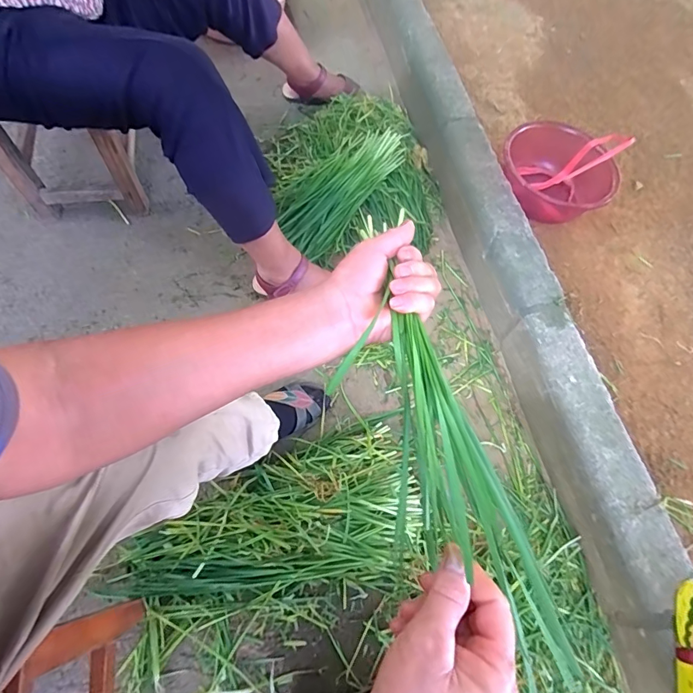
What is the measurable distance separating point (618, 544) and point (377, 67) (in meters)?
1.332

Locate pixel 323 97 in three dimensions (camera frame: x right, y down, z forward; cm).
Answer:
(-6.1, -65.2, 113.7)

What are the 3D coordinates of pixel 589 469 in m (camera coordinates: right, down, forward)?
(0.388, 0.196, 0.692)

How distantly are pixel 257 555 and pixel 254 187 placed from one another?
573 millimetres

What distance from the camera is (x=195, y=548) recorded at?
0.666 m

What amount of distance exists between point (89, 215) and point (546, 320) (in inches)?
38.35

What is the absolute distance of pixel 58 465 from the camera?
11.14 inches

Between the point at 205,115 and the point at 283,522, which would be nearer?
the point at 205,115

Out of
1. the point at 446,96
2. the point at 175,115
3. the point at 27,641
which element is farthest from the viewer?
the point at 446,96

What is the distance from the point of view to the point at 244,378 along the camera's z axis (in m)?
0.317

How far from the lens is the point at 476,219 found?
911 mm

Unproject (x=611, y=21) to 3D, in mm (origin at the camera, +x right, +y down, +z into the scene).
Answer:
(855, -1051, 1401)

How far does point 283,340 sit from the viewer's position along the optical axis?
1.041 feet

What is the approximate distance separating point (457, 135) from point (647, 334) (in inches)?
23.15

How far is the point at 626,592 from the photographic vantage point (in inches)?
25.60

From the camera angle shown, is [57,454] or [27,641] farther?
[27,641]

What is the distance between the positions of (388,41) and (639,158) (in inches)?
29.43

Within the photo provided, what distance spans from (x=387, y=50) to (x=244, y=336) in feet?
4.177

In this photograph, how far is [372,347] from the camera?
880 millimetres

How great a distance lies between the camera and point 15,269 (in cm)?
88.9

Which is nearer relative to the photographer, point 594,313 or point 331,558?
point 331,558

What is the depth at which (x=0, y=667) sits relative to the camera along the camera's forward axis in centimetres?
33.7

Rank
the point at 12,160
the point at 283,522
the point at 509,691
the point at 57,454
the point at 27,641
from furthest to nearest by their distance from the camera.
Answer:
the point at 12,160 → the point at 283,522 → the point at 27,641 → the point at 57,454 → the point at 509,691
